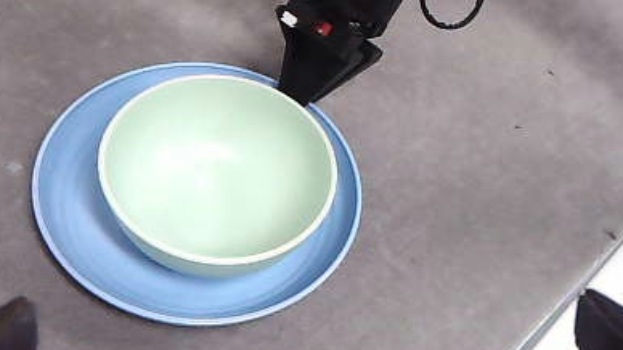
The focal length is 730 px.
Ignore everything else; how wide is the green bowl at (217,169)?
Edge to edge, the green bowl at (217,169) spans 13.9 centimetres.
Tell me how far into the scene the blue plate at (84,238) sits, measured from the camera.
The z-distance from the camera to the blue plate at (84,238) is 42.8 centimetres.
